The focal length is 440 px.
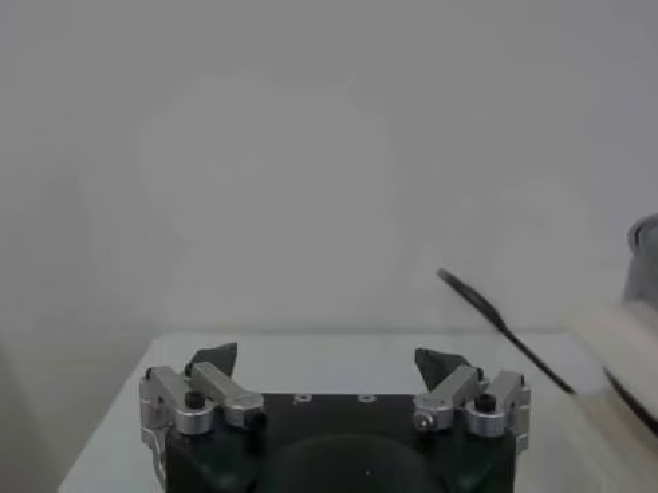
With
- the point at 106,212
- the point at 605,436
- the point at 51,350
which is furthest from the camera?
the point at 51,350

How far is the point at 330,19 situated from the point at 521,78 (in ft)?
0.68

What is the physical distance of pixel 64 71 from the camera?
450 millimetres

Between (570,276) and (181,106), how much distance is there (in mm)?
503

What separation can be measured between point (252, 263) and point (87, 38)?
11.79 inches

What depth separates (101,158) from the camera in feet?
1.59

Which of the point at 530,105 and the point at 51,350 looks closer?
the point at 530,105

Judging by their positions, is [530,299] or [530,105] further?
[530,299]

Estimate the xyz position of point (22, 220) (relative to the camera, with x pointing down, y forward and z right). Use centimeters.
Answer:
(-3.1, 50.2, -36.7)

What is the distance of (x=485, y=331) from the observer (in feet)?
1.92

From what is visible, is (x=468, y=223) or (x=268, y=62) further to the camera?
(x=468, y=223)

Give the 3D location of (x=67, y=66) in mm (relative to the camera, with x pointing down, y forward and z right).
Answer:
(-191, 448, -277)

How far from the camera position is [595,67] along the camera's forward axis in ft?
1.52

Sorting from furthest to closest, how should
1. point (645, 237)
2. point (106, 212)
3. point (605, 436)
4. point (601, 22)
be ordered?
point (106, 212), point (601, 22), point (645, 237), point (605, 436)

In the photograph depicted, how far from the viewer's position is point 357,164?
0.50 m

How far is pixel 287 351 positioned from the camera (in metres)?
0.54

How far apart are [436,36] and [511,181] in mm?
179

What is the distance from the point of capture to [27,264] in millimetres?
519

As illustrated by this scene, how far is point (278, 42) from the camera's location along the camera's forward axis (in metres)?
0.45

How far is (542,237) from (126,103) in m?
0.50

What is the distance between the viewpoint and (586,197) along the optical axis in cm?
51.8

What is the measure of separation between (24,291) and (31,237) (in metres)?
0.07

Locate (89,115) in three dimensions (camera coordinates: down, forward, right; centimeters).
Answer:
(-14.4, 46.8, -26.4)
